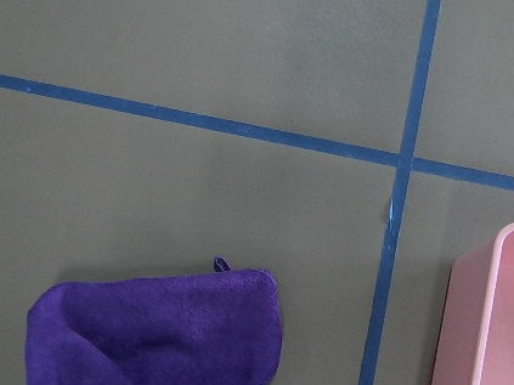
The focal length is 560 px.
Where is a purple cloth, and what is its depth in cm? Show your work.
Position in the image: (150, 371)
Opposite edges: (27, 369), (275, 369)
Apparent size = 275 - 27 = 248 px
Real size: about 15.8 cm
Depth = focal length * real size / apparent size = 560 * 15.8 / 248 = 35.7 cm
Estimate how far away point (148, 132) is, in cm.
42.2
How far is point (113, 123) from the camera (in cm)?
42.4
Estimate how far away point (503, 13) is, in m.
0.433
